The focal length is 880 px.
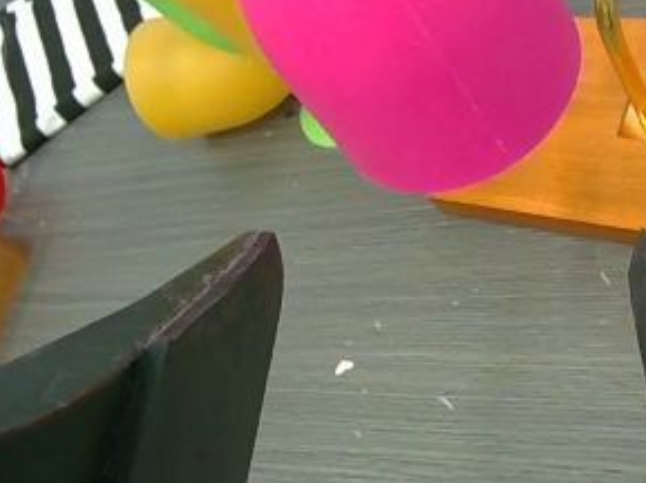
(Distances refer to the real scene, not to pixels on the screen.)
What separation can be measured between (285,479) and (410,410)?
73 mm

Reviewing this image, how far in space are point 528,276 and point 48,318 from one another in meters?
0.34

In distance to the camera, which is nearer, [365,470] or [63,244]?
[365,470]

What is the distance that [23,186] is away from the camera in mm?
709

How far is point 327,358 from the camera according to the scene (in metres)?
0.47

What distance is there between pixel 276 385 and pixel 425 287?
0.10 m

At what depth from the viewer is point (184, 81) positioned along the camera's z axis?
54.3 cm

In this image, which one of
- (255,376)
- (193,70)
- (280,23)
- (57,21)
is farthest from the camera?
(57,21)

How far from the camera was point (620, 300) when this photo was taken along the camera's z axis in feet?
1.29

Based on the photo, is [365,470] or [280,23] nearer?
[280,23]

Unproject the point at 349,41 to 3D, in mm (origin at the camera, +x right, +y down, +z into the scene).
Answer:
(6, -47, 204)

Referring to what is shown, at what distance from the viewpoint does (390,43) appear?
0.20m

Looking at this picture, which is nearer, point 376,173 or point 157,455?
point 157,455

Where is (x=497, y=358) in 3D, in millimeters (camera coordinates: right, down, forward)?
(83, 55, 415)

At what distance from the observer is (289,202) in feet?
1.78

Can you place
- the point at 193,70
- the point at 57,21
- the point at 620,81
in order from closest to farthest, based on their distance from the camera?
1. the point at 620,81
2. the point at 193,70
3. the point at 57,21

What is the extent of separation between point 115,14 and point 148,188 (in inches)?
7.94

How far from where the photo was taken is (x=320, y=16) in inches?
7.95

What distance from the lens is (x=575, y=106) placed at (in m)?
0.43

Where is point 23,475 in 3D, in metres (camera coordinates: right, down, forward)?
(-0.022, 0.017, 0.072)

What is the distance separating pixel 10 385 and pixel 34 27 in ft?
2.54

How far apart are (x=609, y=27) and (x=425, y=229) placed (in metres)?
0.16

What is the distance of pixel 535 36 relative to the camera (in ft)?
0.71
